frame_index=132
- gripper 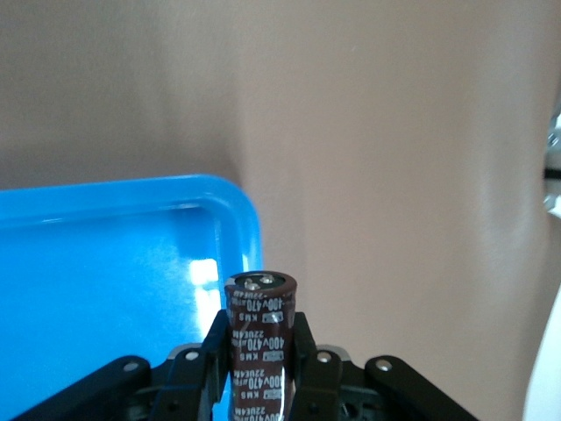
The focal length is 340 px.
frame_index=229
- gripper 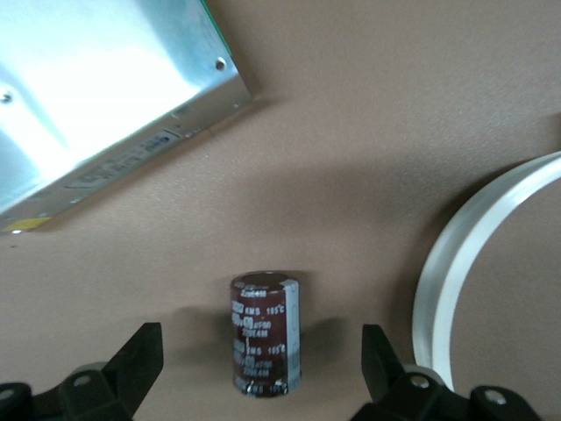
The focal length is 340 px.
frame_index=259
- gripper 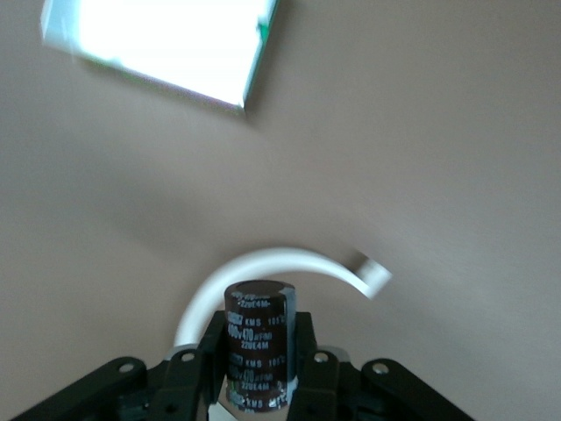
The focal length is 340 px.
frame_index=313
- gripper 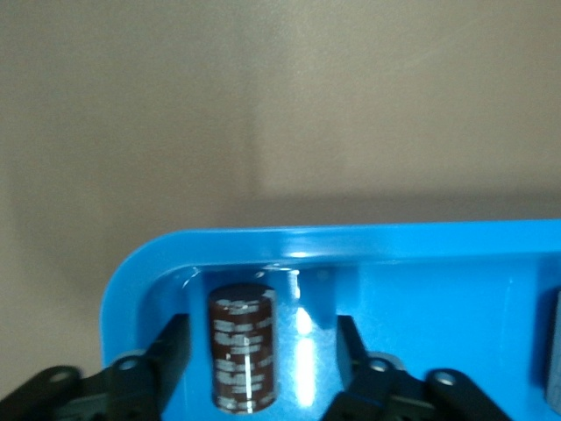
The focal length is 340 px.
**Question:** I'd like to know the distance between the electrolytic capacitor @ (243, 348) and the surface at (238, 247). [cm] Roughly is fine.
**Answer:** 4 centimeters

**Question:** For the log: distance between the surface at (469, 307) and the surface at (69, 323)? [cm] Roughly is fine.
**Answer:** 19 centimeters

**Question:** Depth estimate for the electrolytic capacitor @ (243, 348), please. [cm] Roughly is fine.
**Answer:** 13 centimeters

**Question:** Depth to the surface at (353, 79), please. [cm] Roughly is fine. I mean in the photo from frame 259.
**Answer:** 25 centimeters

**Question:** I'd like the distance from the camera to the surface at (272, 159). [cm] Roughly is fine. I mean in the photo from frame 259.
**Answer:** 26 centimeters

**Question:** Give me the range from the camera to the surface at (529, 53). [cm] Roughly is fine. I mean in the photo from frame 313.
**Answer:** 16 centimeters

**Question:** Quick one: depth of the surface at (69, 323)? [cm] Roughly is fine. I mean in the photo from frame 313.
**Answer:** 15 centimeters

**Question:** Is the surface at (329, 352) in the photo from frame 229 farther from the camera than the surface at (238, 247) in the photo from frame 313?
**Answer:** yes

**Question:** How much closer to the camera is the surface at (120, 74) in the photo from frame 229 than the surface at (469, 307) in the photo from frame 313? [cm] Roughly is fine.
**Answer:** 5 centimeters

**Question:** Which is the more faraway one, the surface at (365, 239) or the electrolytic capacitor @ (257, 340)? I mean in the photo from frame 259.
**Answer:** the surface at (365, 239)

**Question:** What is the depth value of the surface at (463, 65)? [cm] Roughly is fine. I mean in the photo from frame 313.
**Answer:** 16 centimeters

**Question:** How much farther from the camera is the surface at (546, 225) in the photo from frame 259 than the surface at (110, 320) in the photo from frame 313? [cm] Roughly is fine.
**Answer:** 16 centimeters

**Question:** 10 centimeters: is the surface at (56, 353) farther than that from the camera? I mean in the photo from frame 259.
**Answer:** yes

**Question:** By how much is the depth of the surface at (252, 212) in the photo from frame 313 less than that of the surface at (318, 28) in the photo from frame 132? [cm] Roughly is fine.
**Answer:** 7 centimeters

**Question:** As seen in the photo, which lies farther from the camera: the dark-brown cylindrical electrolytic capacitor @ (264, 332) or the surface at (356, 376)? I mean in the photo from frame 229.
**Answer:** the surface at (356, 376)

